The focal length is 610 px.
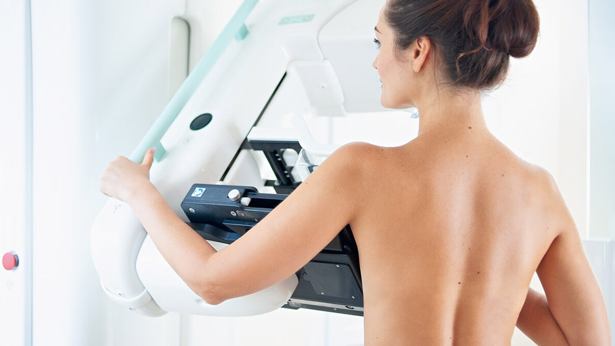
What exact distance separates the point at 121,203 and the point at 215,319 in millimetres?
583

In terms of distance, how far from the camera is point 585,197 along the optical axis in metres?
2.71

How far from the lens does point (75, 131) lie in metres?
1.33

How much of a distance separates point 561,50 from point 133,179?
2.32 m

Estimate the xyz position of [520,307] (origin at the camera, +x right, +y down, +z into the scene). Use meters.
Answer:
(0.32, 0.20, 0.92)

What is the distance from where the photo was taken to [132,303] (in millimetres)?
1171

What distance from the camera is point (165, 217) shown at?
3.34 ft

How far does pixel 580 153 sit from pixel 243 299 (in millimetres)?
2138

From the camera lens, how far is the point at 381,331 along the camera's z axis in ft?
2.87

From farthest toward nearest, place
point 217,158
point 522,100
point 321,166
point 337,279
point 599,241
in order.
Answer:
point 522,100 → point 599,241 → point 217,158 → point 337,279 → point 321,166

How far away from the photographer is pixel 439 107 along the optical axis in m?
0.90

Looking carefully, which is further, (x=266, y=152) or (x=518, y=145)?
(x=518, y=145)

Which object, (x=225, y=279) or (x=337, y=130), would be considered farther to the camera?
(x=337, y=130)

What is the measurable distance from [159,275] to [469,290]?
22.0 inches

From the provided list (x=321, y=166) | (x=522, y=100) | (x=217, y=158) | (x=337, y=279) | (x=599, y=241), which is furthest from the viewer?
(x=522, y=100)

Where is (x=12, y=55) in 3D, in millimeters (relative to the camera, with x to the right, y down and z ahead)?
(-671, -267, 1364)

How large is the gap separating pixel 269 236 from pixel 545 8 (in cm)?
248

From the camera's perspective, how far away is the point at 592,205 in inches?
91.5

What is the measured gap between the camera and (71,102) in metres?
1.33

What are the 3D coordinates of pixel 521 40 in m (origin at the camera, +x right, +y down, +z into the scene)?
(0.32, -0.20, 0.89)

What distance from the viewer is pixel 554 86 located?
2.86 metres

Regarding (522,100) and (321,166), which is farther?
(522,100)

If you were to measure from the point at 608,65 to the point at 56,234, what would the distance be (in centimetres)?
203
